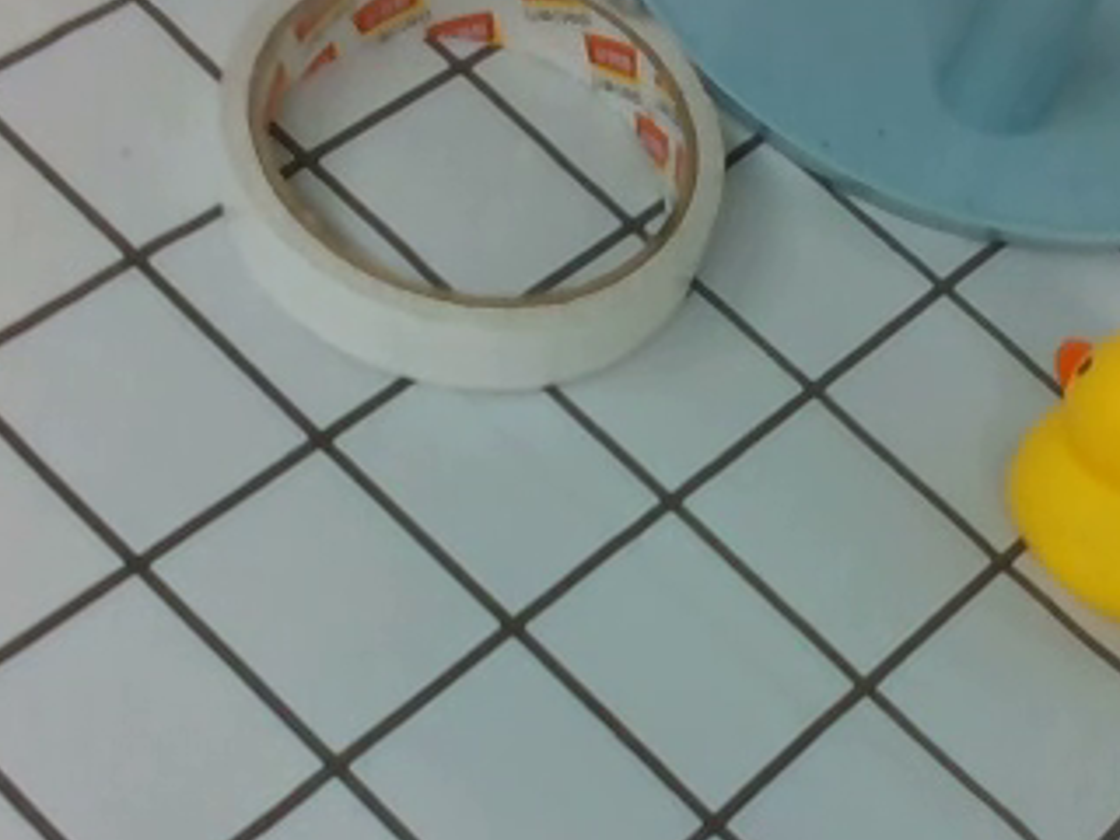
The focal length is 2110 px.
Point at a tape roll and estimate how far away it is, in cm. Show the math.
Position in the image: (435, 337)
Endpoints: (229, 171), (722, 171)
Apparent span = 722 − 229 = 493 px
Actual span ≈ 8.9 cm
Distance = focal length × actual span / apparent span = 2110 × 8.9 / 493 = 38.1 cm
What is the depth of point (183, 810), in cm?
32.5
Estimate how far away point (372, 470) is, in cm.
36.2
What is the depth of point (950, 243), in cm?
41.6
